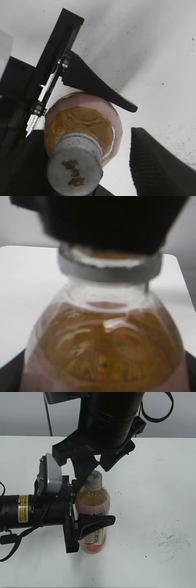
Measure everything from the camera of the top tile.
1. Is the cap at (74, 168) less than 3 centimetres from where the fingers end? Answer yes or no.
yes
